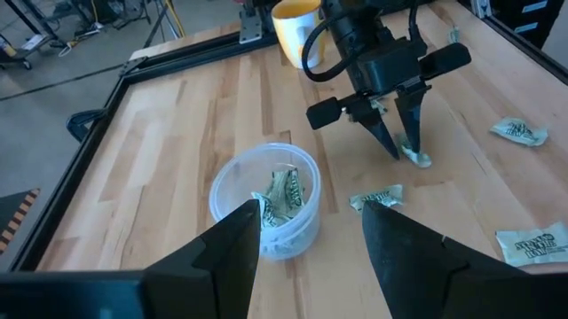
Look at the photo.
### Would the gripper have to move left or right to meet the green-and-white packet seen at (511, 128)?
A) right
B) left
A

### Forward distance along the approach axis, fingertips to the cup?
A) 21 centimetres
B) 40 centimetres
B

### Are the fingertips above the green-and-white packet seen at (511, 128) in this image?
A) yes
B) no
B

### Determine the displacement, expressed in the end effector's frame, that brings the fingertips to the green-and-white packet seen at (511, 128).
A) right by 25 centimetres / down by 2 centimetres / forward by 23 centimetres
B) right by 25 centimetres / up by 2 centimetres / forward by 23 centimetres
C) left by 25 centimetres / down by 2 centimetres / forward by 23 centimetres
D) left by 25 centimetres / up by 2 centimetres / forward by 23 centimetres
A

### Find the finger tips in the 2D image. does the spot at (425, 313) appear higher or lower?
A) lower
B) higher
A

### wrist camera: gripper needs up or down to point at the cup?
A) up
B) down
A

